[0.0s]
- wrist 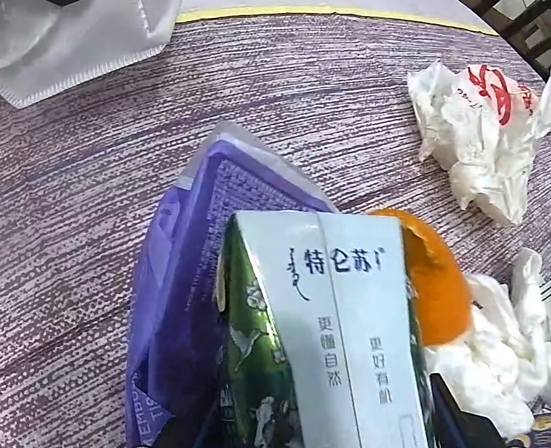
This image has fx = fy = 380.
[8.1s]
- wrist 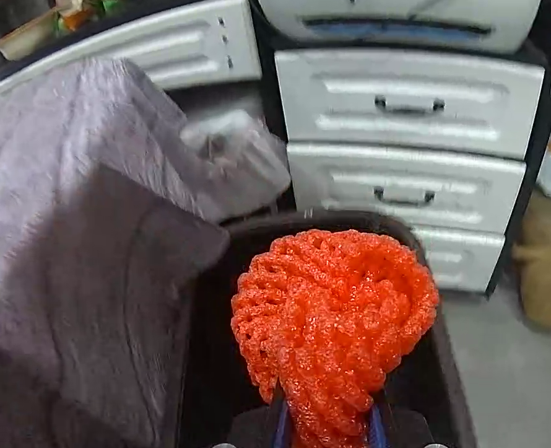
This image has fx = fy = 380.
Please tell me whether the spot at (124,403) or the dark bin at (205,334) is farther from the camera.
The dark bin at (205,334)

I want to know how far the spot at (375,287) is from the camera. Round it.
4 in

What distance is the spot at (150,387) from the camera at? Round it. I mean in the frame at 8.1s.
10 in

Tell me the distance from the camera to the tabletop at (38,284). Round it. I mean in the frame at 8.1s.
6 in

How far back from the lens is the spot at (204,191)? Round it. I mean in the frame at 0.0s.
5 in

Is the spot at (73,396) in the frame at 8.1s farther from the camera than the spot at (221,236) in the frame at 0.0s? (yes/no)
Yes

